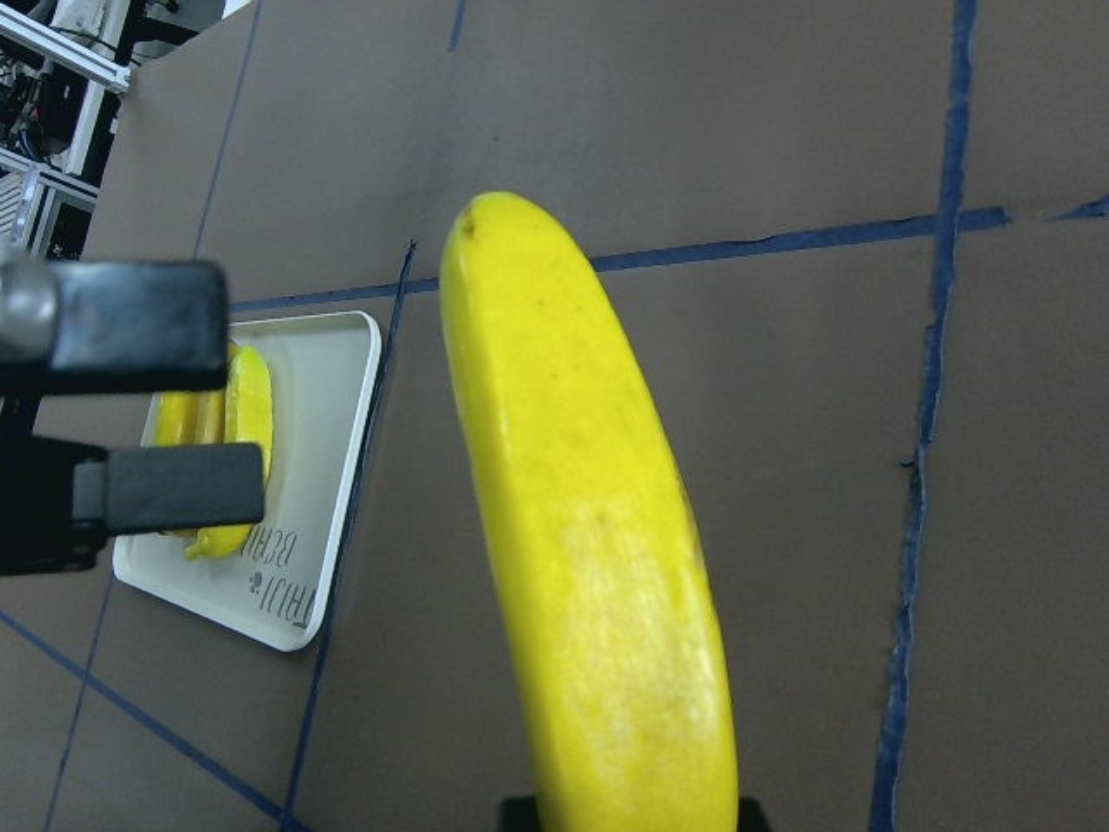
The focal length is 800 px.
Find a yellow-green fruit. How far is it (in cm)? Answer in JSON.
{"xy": [586, 519], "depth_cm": 12.4}
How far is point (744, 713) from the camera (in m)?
0.369
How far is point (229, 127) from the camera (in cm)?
92.9
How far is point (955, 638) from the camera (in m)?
0.321
